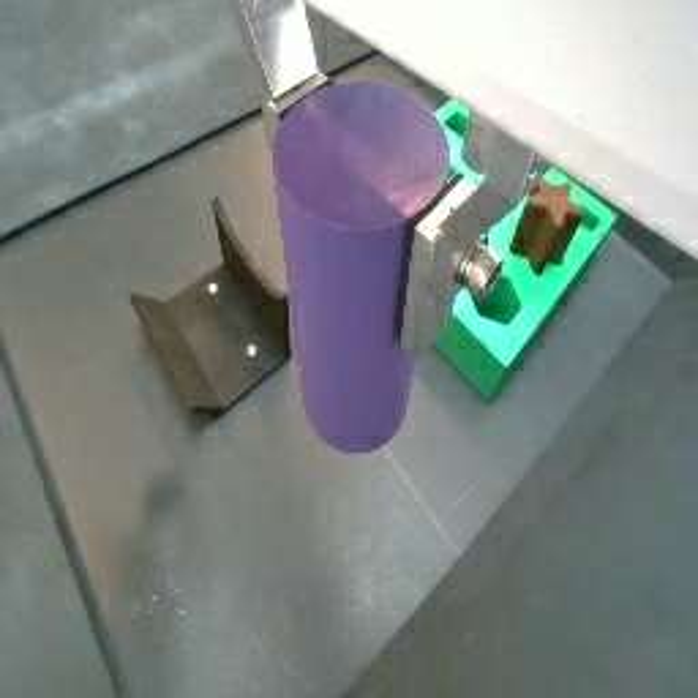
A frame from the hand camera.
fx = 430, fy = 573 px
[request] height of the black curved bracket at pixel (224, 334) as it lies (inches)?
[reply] 2.2
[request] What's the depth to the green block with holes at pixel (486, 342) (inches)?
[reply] 15.4
